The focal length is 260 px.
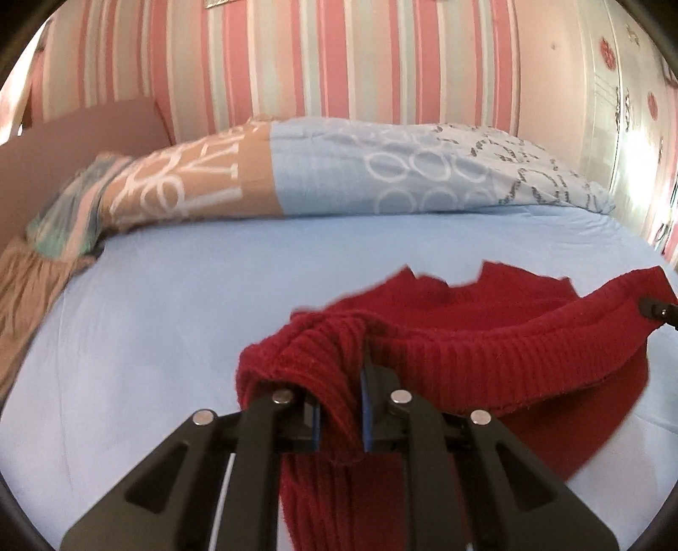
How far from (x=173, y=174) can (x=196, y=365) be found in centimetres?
47.5

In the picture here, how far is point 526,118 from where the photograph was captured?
1.084m

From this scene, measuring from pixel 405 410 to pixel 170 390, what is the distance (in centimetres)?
26.7

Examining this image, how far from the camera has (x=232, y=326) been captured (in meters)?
0.301

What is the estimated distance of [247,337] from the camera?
0.947 ft

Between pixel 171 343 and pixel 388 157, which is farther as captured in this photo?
pixel 388 157

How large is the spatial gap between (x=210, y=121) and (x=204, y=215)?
1.087m

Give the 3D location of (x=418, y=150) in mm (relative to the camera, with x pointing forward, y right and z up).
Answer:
(516, 178, 288)

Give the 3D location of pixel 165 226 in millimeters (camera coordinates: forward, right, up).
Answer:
(575, -461, 140)

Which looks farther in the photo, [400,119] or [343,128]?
[400,119]

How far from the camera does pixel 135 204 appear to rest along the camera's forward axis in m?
0.504

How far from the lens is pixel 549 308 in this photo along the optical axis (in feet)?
0.851

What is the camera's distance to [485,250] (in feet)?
1.363

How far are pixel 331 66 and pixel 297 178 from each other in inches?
42.79

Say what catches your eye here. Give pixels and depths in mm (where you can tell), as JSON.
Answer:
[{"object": "tan bed skirt", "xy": [30, 288]}, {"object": "white wardrobe", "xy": [627, 106]}, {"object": "pink striped wall", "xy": [339, 55], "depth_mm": 1015}, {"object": "small red knitted garment", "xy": [500, 339]}, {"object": "light blue bed sheet", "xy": [170, 318], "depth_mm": 310}, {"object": "rolled patterned duvet", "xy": [339, 170], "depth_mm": 499}]

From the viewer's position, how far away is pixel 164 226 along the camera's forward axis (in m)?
0.571

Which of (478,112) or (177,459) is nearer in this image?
(177,459)

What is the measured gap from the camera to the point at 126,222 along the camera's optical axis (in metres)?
0.549
